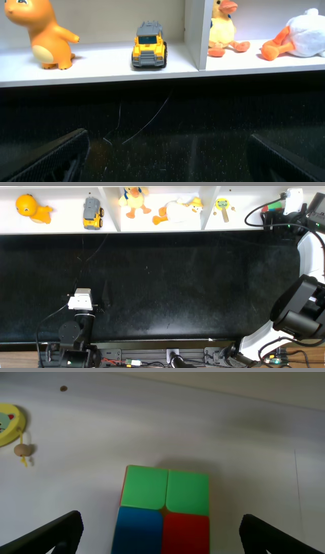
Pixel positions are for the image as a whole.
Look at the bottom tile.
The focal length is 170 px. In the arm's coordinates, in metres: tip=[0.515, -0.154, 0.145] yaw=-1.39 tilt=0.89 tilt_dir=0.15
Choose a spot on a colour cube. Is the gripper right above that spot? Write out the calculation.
Colour cube: pixel (164, 508)
Going straight down, the gripper lands at: (162, 515)
Offset right in the picture ≈ 0.002 m
Offset up in the picture ≈ 0.003 m
Picture right, in the arm's axes = (cos(yaw), sin(yaw)) = (cos(-1.39), sin(-1.39)) = (0.180, -0.984)
Picture up, in the arm's axes = (-sin(yaw), cos(yaw)) = (0.984, 0.180)
Move = offset right · picture right + offset up · picture up = 0.002 · (0.180, -0.984) + 0.003 · (0.984, 0.180) = (0.003, -0.001) m
New position = tip + move = (0.515, -0.154) + (0.003, -0.001) = (0.518, -0.155) m
Length of the move = √(0.003² + (-0.001)²) = 0.003 m
Lined up (within 0.02 m)? 0.003 < 0.02, so yes
